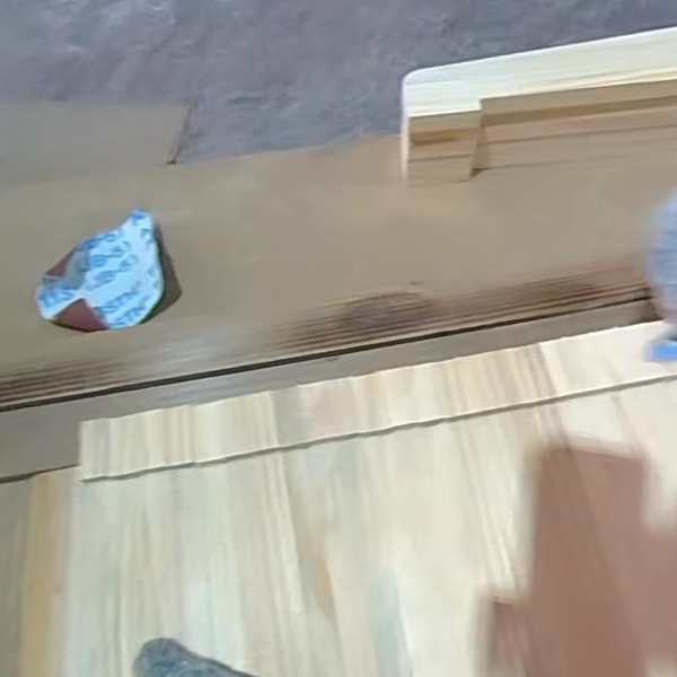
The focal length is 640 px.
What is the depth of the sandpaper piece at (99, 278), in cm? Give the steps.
Opposite edges: (35, 290), (164, 289)
Physical span ≈ 10.0 cm
Apparent span = √((164 - 35)² + (290 - 289)²) = 129 px
Depth = focal length × physical span / apparent span = 640 × 10.0 / 129 = 49.6 cm
